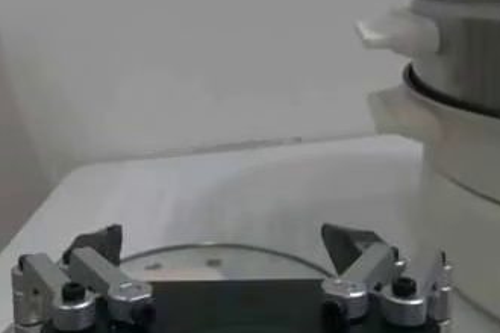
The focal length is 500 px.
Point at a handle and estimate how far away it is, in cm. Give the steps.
Position in the image: (402, 31)
Opposite edges: (358, 33), (440, 33)
Size in the image = 440 - 358 = 82 px
Physical size: about 5.2 cm
Depth = focal length * physical size / size in the image = 500 * 5.2 / 82 = 31.7 cm
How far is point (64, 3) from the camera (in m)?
0.680
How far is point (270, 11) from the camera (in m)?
0.647
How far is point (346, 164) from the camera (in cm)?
60.3
